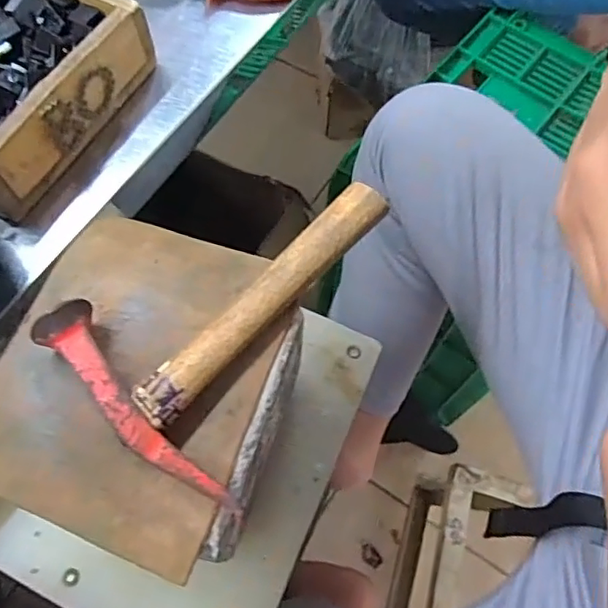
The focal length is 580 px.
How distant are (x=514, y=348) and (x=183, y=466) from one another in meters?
0.306

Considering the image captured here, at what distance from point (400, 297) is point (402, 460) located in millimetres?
594

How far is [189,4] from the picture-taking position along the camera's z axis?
492mm

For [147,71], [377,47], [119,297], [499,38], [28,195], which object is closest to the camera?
[119,297]

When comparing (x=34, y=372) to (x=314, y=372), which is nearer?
(x=34, y=372)

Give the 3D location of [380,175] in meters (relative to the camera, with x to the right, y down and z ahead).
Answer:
(0.070, -0.119, 0.531)

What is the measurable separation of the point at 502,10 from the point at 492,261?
0.476 meters

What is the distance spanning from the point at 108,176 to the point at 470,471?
646 millimetres

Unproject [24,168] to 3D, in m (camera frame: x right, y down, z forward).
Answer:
(-0.194, -0.094, 0.383)

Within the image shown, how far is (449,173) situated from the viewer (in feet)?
1.570

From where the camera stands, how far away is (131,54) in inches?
16.73

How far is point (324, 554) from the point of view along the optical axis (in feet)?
3.408

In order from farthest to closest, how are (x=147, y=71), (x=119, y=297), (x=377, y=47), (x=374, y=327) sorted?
1. (x=377, y=47)
2. (x=374, y=327)
3. (x=147, y=71)
4. (x=119, y=297)

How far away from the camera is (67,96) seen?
385 mm

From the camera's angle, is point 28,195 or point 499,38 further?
point 499,38

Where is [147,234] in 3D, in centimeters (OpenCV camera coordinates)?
(-10.3, -4.6, 37.4)

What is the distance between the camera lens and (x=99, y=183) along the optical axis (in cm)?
43.6

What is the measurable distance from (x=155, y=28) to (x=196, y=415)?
0.350 metres

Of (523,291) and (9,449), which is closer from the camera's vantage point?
(9,449)

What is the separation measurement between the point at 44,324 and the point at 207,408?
3.93 inches

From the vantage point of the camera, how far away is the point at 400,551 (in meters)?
1.058

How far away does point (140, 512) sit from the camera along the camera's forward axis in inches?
11.82

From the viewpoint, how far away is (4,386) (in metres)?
0.316
